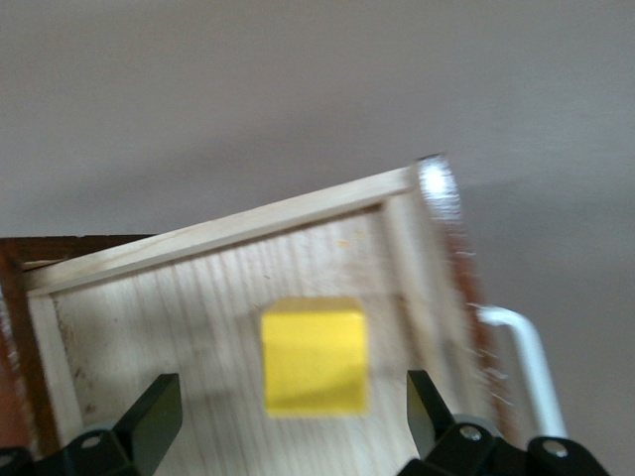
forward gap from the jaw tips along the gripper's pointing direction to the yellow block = 3 centimetres.
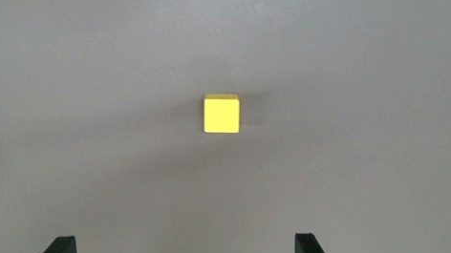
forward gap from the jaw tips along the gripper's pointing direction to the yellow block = 37 centimetres.
